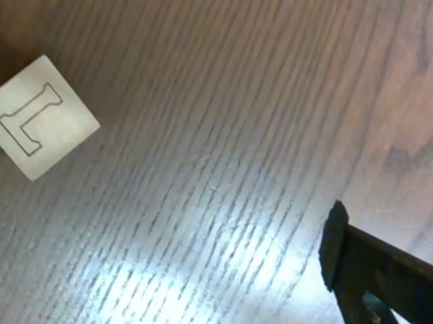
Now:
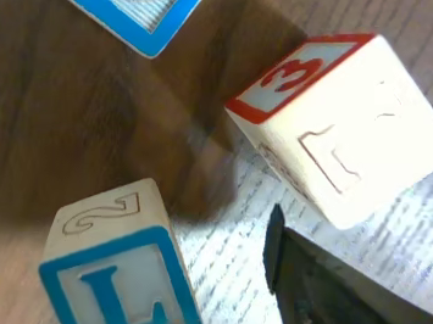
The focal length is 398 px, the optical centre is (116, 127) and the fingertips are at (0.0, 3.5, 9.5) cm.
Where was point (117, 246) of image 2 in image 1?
out of view
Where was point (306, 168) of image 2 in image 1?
[4, 138]
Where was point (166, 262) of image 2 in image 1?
out of view
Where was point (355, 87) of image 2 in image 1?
[31, 86]
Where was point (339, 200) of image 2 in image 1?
[28, 160]
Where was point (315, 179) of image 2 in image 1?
[11, 145]
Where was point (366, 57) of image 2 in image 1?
[36, 68]
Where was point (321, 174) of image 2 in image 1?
[14, 142]
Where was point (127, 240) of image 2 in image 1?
out of view
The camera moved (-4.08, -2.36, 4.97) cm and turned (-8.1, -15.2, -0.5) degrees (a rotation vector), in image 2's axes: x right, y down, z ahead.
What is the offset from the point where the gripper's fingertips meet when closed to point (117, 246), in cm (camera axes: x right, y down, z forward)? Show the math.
Same point in image 1: out of view, so can't triangulate
Estimated depth: about 8.5 cm
Right of the camera = (x - centre x) * depth / focal length = (117 - 116) * 8.5 / 398 = 0.0 cm
Down from the camera = (y - centre y) * depth / focal length = (246 - 127) * 8.5 / 398 = 2.5 cm
From the fingertips = (right, down, depth) - fingertips = (0.0, 2.5, 8.5) - (0.0, 3.5, 9.5) = (0.0, -1.0, -1.0) cm
Between the fingers? maybe
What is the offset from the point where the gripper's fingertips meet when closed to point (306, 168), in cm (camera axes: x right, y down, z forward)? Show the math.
Same point in image 1: (4, 138)
Lens distortion: small
With the camera's turn undone = (4, 138) rotated by (8.1, 15.2, 0.5) degrees = (112, 81)
Disparity in x = 112 - 306 = -194 px
Pixels from centre = 112 - 116 = -4 px
Depth = (focal length * move right - pixels from centre * move ahead) / disparity = (398 * (-4.08) - (-4) * 4.97) / (-194) = (-1623.84 - (-19.88)) / (-194) = -1603.96 / (-194) = 8.3 cm
Right of the camera = (x - centre x) * depth / focal length = (306 - 116) * 8.3 / 398 = 4.0 cm
Down from the camera = (y - centre y) * depth / focal length = (168 - 127) * 8.3 / 398 = 0.9 cm
From the fingertips = (right, down, depth) - fingertips = (4.0, 0.9, 8.3) - (0.0, 3.5, 9.5) = (4.0, -2.6, -1.2) cm
Between the fingers? no
